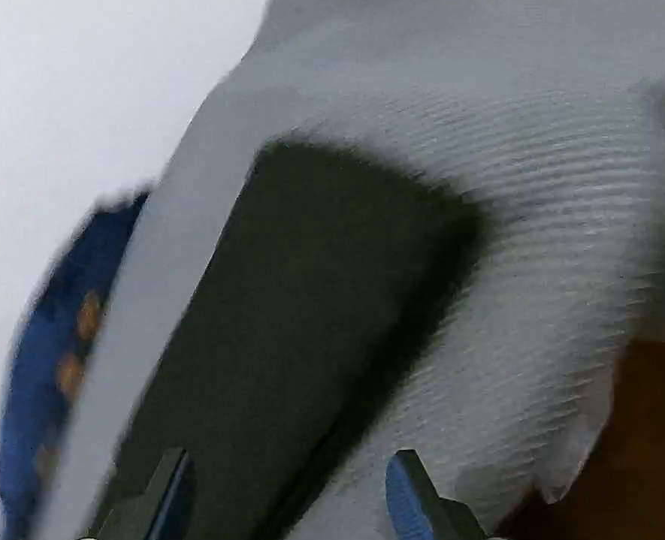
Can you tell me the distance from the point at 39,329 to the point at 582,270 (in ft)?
2.231

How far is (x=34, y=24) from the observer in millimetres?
504

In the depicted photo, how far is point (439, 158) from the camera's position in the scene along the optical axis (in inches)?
7.29

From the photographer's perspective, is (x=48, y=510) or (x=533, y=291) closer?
(x=533, y=291)

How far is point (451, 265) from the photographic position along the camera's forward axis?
0.158 meters

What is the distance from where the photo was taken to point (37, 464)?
61.6cm

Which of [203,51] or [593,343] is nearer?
[593,343]

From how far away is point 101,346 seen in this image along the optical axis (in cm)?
56.2

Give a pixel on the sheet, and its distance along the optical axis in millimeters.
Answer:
[553,191], 142 millimeters

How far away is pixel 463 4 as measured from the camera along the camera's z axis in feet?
0.882

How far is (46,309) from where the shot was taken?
57.7 centimetres

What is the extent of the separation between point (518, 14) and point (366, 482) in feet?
0.838

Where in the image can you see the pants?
(290, 327)

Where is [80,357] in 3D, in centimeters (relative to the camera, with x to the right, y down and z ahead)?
(-37.1, 12.1, 60.3)

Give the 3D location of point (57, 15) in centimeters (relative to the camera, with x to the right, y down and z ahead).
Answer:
(-37.8, -39.2, 51.6)

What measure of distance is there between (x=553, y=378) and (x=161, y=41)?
0.680 meters

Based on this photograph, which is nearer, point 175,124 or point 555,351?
point 555,351

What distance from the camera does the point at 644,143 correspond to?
12.4cm

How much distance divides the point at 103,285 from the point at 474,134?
568mm
